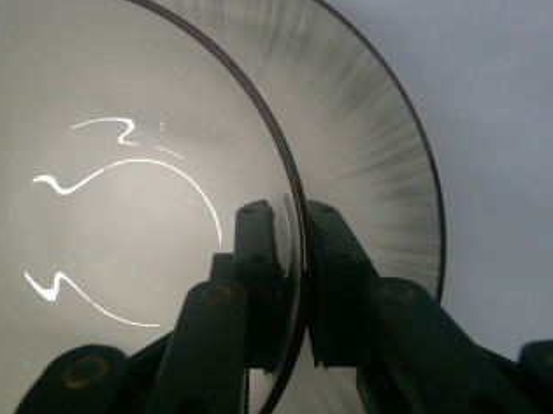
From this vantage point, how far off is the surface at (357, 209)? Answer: That's 12.9 cm.
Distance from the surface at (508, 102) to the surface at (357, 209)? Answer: ~6.7 cm
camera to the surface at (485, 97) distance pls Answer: Depth: 14.0 cm.
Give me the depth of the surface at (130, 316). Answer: Somewhere near 16.6 cm.
